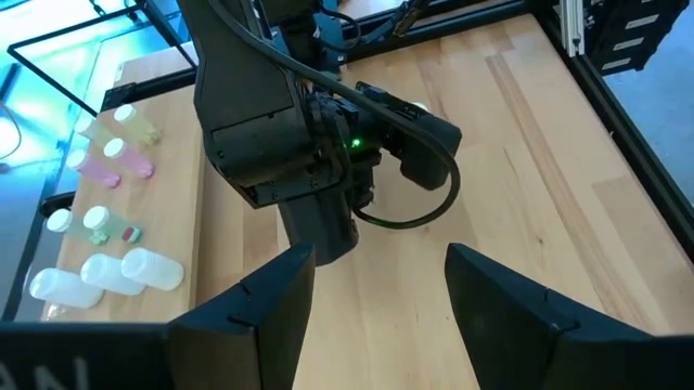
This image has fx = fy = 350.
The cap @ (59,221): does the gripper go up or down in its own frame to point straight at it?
Down.
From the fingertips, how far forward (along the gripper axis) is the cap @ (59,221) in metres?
0.266 m.
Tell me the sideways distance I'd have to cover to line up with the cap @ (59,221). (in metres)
Left: 0.345 m.
